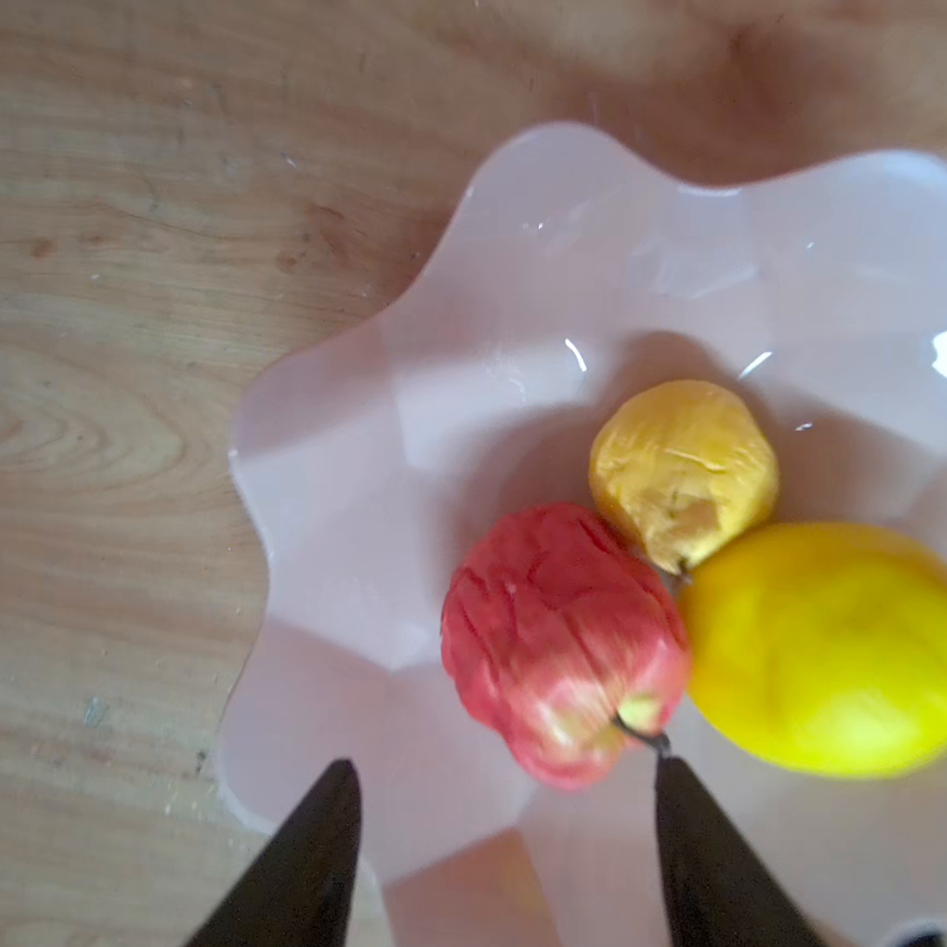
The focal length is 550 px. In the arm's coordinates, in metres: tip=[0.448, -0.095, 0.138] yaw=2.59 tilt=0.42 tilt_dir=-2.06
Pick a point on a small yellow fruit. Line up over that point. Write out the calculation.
Small yellow fruit: at (681, 470)
Spot straight below the gripper: (503, 673)
Offset right in the picture: about 0.050 m
Offset up in the picture: about 0.048 m
Picture right, in the arm's axes = (cos(yaw), sin(yaw)) = (cos(2.59), sin(2.59)) = (-0.852, 0.524)
Picture up, in the arm's axes = (-sin(yaw), cos(yaw)) = (-0.524, -0.852)
Move = offset right * picture right + offset up * picture up = 0.050 * (-0.852, 0.524) + 0.048 * (-0.524, -0.852) = (-0.068, -0.015) m
New position = tip + move = (0.448, -0.095) + (-0.068, -0.015) = (0.380, -0.110) m
Distance to move = sqrt((-0.068)^2 + (-0.015)^2) = 0.070 m
Lined up to begin with (within 0.02 m)? 0.070 >= 0.02, so no
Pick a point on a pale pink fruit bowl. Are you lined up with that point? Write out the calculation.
Pale pink fruit bowl: at (386, 478)
Spot straight below the gripper: (503, 673)
Offset right in the picture: about -0.039 m
Offset up in the picture: about 0.046 m
Picture right, in the arm's axes = (cos(yaw), sin(yaw)) = (cos(2.59), sin(2.59)) = (-0.852, 0.524)
Picture up, in the arm's axes = (-sin(yaw), cos(yaw)) = (-0.524, -0.852)
Move = offset right * picture right + offset up * picture up = -0.039 * (-0.852, 0.524) + 0.046 * (-0.524, -0.852) = (0.009, -0.060) m
New position = tip + move = (0.448, -0.095) + (0.009, -0.060) = (0.457, -0.155) m
Distance to move = sqrt(0.009^2 + (-0.060)^2) = 0.061 m
Lined up (within 0.02 m)? 0.061 >= 0.02, so no
